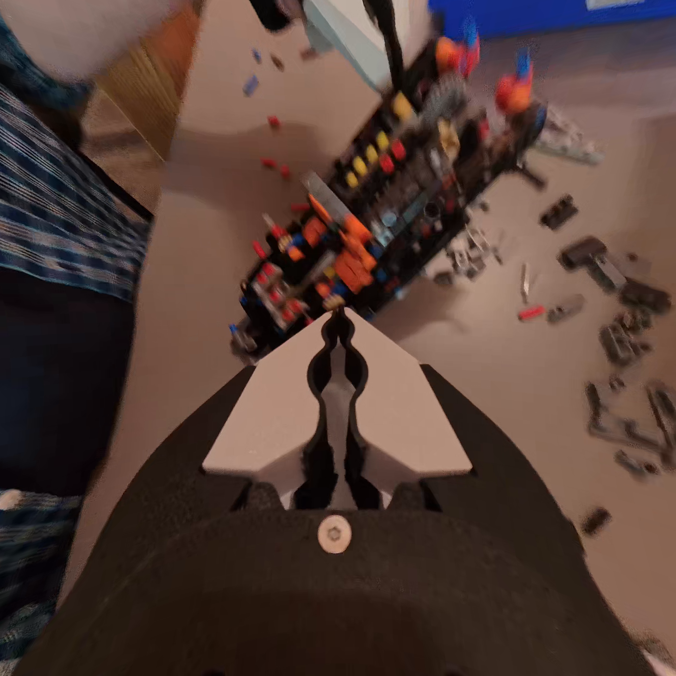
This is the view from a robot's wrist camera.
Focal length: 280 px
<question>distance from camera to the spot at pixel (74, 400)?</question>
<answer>Close to 215 millimeters.</answer>
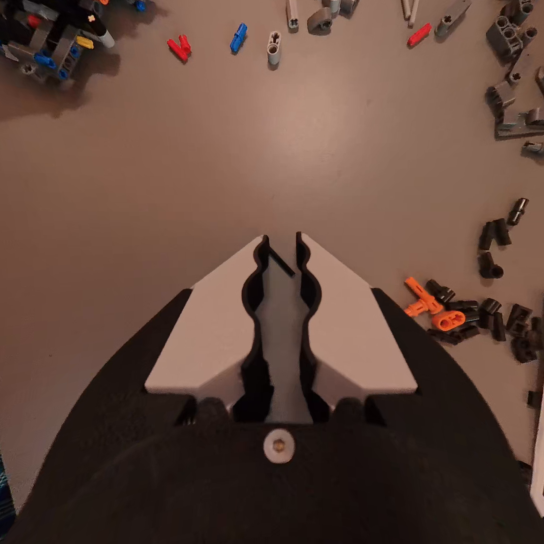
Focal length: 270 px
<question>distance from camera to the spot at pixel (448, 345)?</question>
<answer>Close to 154 millimeters.</answer>
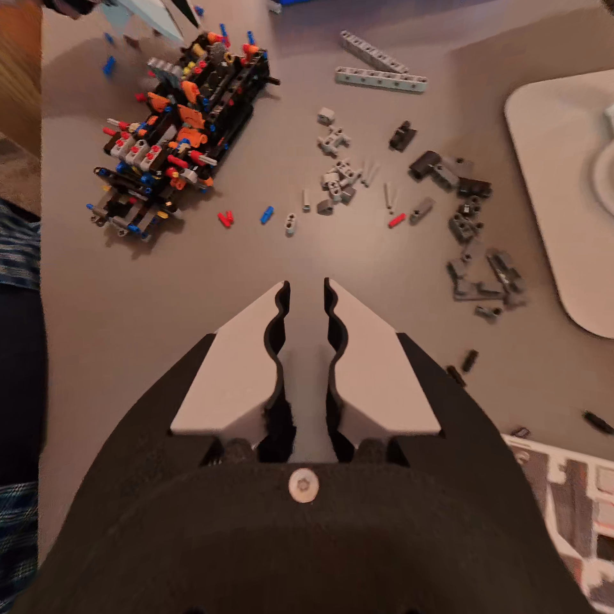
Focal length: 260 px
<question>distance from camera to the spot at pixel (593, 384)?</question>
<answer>Close to 176 millimeters.</answer>
